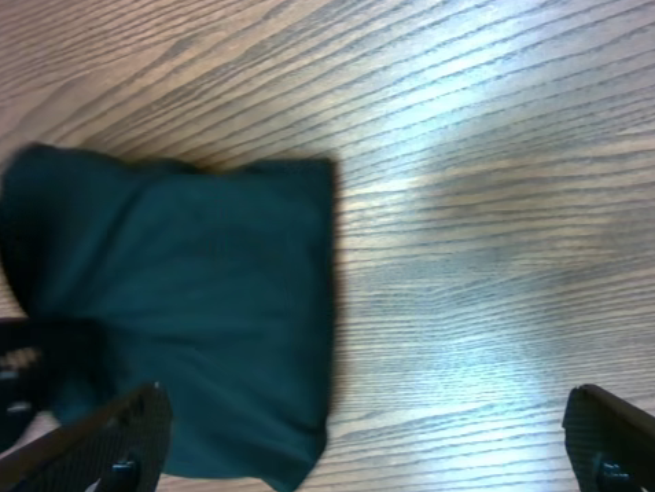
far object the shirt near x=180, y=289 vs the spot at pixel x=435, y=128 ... the shirt near x=180, y=289
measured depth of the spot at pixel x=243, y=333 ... 34 cm
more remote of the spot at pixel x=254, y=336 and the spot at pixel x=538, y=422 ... the spot at pixel x=254, y=336
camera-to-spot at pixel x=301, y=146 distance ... 29 cm
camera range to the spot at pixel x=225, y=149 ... 31 cm
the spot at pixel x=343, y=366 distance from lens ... 33 cm
